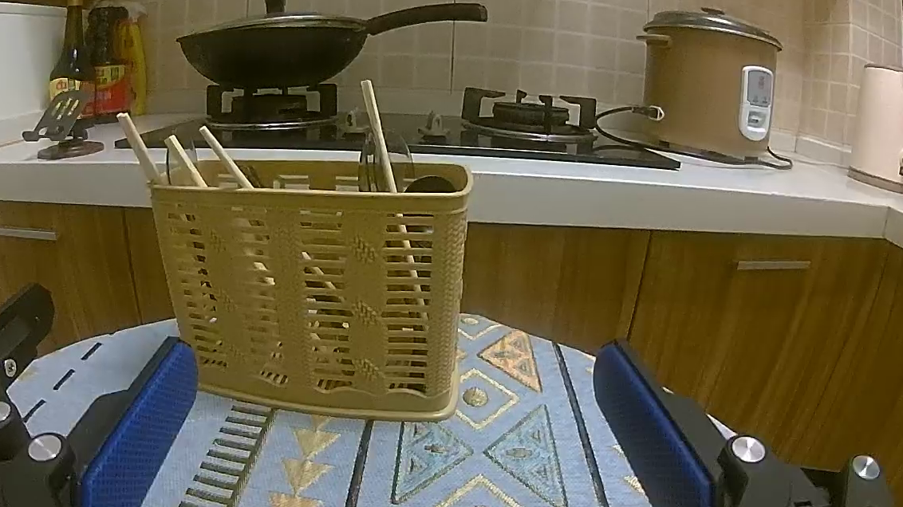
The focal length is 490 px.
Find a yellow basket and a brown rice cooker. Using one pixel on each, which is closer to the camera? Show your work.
Yellow basket: at (314, 292), depth ~ 26.3 cm
Brown rice cooker: at (709, 66), depth ~ 66.0 cm
Compare the depths: 26.3 < 66.0
Closer to the camera: yellow basket
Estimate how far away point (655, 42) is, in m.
0.744
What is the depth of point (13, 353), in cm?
9.9
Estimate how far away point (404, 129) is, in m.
0.703
